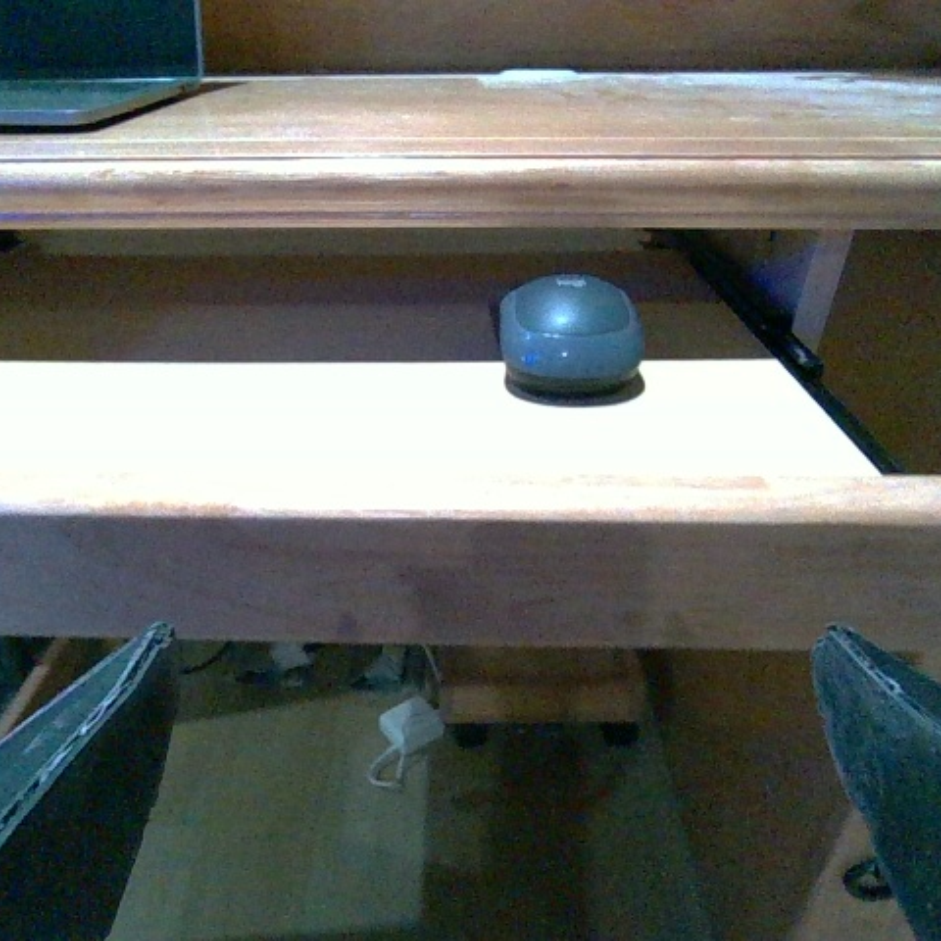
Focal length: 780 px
* **width of the mouse:** 0.055 m.
* **which nearer the white charger vs the pale pulled-out tray:** The pale pulled-out tray.
